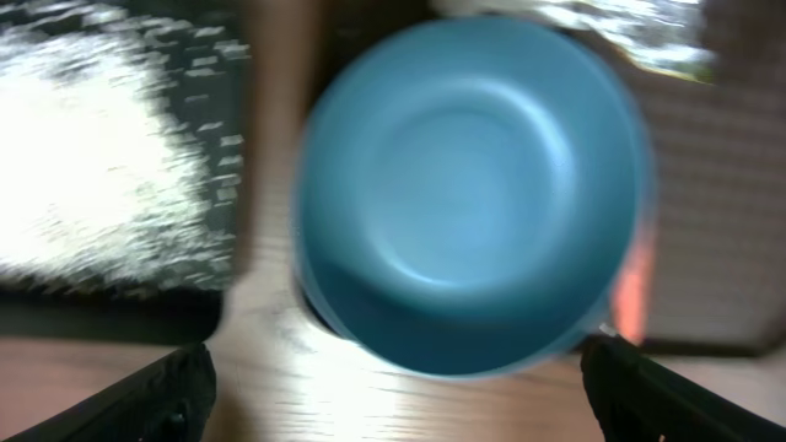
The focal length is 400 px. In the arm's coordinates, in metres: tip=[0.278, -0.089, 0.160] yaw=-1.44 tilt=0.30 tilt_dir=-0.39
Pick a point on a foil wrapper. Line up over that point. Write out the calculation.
Foil wrapper: pixel (651, 28)
Spot straight below the gripper: (355, 224)
Gap right in the image ≈ 0.171 m
Gap up in the image ≈ 0.118 m
Image right, in the arm's axes = (cos(yaw), sin(yaw)) = (cos(-1.44), sin(-1.44)) = (0.130, -0.991)
Image up, in the arm's axes = (-sin(yaw), cos(yaw)) = (0.991, 0.130)
Move = gap right × image right + gap up × image up = 0.171 × (0.130, -0.991) + 0.118 × (0.991, 0.130) = (0.139, -0.154) m
Target = tip + move = (0.278, -0.089) + (0.139, -0.154) = (0.417, -0.243) m
Distance to move = √(0.139² + (-0.154)²) = 0.207 m
Already lined up (within 0.02 m)? 0.207 ≥ 0.02, so no
